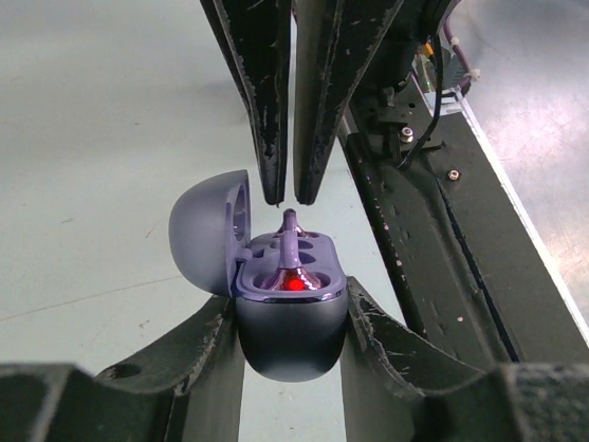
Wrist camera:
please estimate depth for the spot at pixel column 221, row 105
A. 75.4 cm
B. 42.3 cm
B. 42.3 cm
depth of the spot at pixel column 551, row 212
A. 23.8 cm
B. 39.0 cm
B. 39.0 cm
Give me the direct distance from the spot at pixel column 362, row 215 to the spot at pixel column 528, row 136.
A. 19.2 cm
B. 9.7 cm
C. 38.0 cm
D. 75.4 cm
A. 19.2 cm
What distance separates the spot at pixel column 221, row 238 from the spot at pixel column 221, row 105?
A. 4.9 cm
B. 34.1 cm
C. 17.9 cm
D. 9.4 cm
B. 34.1 cm
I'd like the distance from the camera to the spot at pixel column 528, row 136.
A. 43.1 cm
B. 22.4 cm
A. 43.1 cm
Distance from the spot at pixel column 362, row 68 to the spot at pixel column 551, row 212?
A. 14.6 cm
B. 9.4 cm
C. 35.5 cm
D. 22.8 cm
C. 35.5 cm
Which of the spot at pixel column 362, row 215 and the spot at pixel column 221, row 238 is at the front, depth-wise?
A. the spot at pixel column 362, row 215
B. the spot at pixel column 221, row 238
B. the spot at pixel column 221, row 238
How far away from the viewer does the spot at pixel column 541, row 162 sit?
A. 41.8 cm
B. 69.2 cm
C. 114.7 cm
A. 41.8 cm
